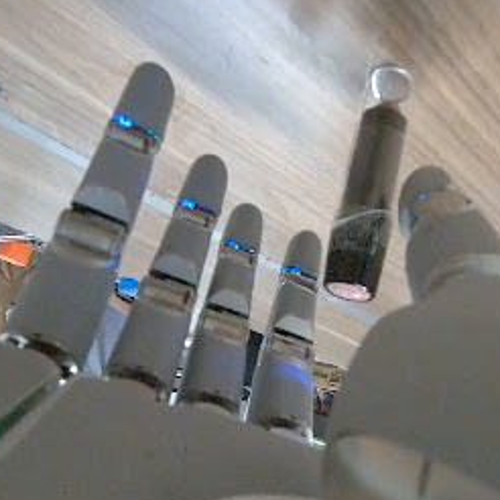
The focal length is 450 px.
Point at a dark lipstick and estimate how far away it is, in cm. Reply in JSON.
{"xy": [362, 192], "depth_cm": 14.4}
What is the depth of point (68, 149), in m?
0.283
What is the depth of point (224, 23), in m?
0.159
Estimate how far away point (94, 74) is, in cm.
20.6
